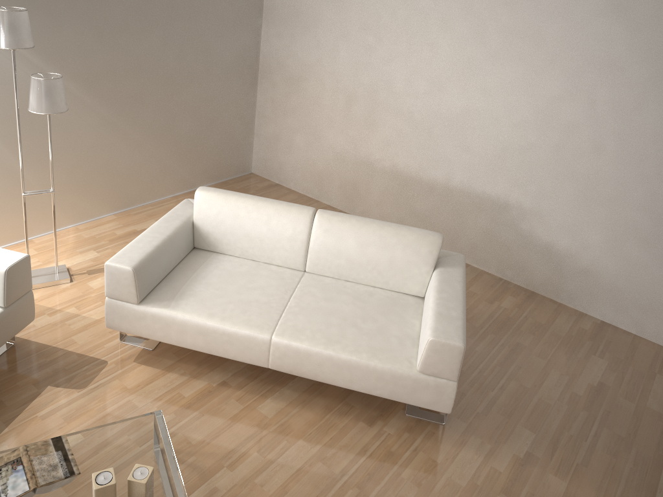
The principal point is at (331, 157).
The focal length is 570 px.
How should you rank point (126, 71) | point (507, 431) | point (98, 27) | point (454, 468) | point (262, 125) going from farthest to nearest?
1. point (262, 125)
2. point (126, 71)
3. point (98, 27)
4. point (507, 431)
5. point (454, 468)

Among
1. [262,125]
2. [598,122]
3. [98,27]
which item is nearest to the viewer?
[598,122]

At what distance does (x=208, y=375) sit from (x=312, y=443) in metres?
0.67

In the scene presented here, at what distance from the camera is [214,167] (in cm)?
526

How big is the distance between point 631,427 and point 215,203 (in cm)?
253

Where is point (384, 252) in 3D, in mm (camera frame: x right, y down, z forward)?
(292, 525, 3136)

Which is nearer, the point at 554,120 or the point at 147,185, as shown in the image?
the point at 554,120

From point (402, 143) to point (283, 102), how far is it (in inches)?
50.7

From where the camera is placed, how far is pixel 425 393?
2.60m

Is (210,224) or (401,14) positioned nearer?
(210,224)

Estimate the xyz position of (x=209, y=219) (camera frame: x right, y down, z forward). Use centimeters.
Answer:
(-71, 36, 331)

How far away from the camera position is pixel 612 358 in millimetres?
3467

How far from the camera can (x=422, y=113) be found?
4384mm

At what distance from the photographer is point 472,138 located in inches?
164

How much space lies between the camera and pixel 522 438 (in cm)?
278

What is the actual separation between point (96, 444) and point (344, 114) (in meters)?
3.21

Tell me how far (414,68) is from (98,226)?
2683 millimetres

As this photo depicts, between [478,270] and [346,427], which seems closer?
[346,427]

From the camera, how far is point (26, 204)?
154 inches

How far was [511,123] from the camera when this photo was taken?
13.0ft

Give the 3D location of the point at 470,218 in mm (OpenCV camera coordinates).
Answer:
(1057, 461, 4314)

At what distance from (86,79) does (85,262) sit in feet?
4.17

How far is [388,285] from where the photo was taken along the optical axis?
316 cm
